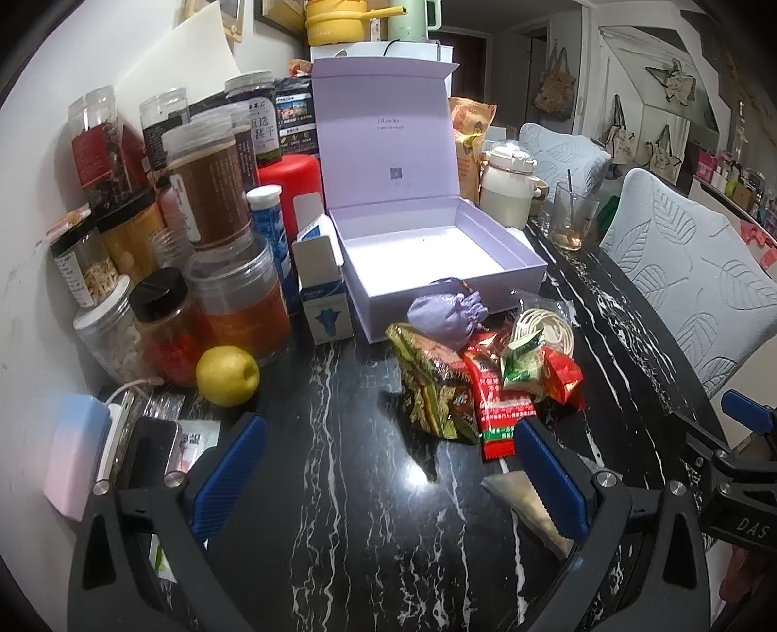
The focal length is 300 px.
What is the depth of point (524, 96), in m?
2.164
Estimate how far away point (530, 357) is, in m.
0.243
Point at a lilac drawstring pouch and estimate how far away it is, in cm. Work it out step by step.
Location: (446, 319)
Edge pixels: (428, 295), (473, 331)
Span in pixels = sqrt((473 - 428)^2 + (331 - 295)^2) = 58 px
Physical span ≈ 5.5 cm
Depth = focal length * physical span / span in pixels = 300 * 5.5 / 58 = 28.4 cm
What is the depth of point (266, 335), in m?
0.257
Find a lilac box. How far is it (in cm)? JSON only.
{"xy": [406, 227], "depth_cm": 46.3}
